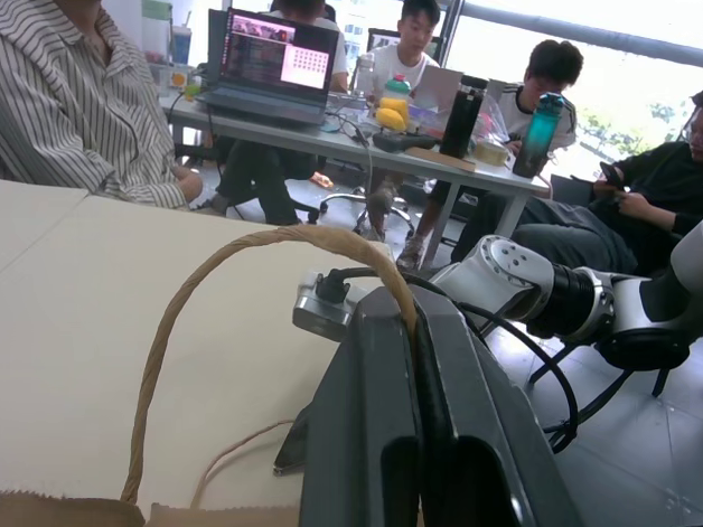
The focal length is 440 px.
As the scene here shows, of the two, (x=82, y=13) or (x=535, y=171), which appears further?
(x=535, y=171)

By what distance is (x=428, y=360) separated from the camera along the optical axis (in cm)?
6.8

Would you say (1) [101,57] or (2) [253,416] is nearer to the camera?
(2) [253,416]

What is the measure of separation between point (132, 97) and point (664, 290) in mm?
1045

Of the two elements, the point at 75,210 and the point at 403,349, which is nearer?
the point at 403,349

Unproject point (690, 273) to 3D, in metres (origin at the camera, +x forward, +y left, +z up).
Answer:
(0.320, -0.245, -0.007)

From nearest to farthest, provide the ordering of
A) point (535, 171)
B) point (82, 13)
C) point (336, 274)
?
1. point (336, 274)
2. point (82, 13)
3. point (535, 171)

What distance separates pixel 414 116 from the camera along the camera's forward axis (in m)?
1.361

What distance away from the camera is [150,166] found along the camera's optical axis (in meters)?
1.043

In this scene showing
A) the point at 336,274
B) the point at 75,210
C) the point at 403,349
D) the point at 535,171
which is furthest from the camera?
the point at 535,171

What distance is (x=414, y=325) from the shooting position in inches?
2.99

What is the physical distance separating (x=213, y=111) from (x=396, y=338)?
1237 millimetres

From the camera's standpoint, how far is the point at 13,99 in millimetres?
766

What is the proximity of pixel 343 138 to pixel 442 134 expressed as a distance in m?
0.330

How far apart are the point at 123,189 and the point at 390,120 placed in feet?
2.412

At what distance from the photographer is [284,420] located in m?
0.356

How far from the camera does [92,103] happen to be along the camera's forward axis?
88.6 centimetres

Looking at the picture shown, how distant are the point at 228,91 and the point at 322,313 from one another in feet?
3.826

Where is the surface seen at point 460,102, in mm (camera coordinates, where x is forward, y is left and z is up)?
(1149, -280, 419)

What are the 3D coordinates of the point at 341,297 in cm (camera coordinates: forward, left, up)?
(27.9, 0.7, -2.1)

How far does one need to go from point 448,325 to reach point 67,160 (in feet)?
3.202

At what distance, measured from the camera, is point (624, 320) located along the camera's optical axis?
0.359 metres

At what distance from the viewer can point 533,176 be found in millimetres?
1180
